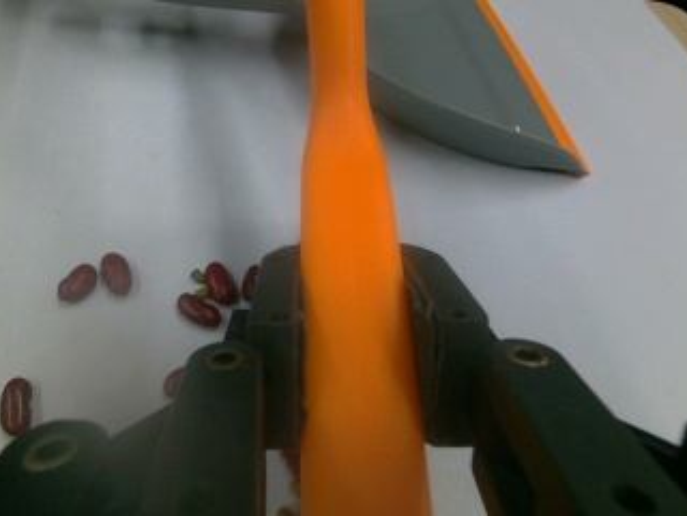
hey which is further back, pixel 514,480 or the beans @ 117,274
beans @ 117,274
At what distance from the camera does pixel 265,69 appear (mm)? Digits only.
233
distance camera pixel 224,357
Measure in mm. Digits only.
71
Estimate the camera's range to pixel 486,287. Measure in mm. Digits only.
192
the depth at pixel 561,41 (mm)? Digits only.
325
Which object, pixel 273,398 or pixel 297,134, has more distance to the camera?
pixel 297,134
